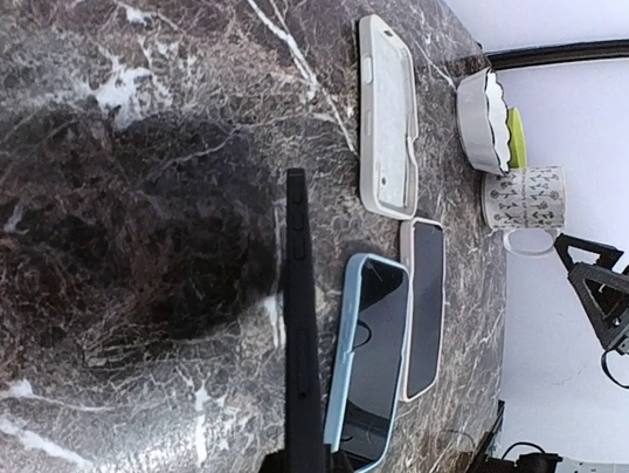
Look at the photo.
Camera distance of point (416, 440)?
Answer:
I'd say 356mm.
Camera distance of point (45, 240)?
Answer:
I'd say 110mm.
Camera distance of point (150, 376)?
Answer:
I'd say 140mm.
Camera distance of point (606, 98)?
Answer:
I'd say 616mm.
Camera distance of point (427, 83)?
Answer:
I'd say 377mm.
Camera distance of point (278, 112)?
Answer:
I'd say 202mm.
